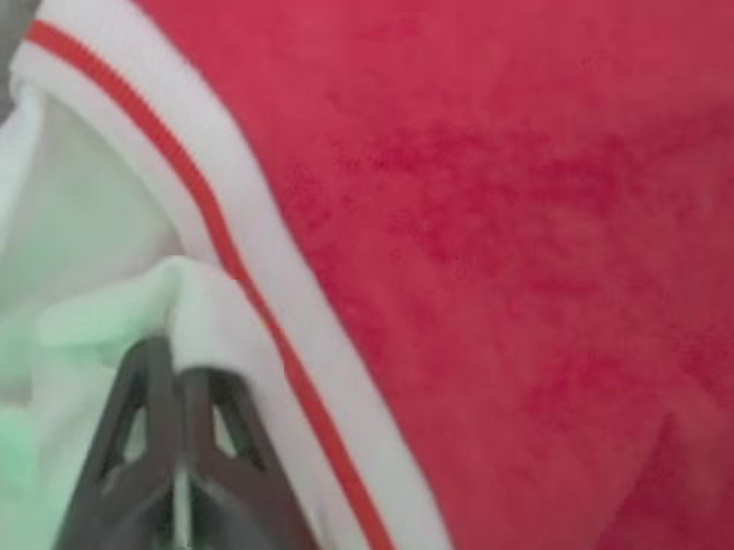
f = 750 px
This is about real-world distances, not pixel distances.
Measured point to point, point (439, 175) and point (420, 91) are 1.5 centimeters apart.
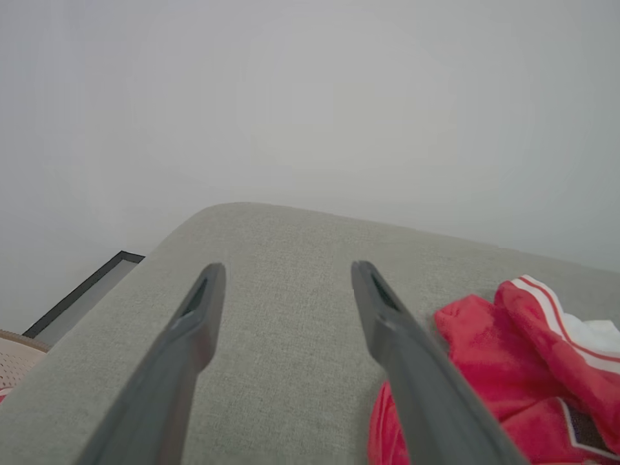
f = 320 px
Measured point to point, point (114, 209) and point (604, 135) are 95.4 centimeters apart.
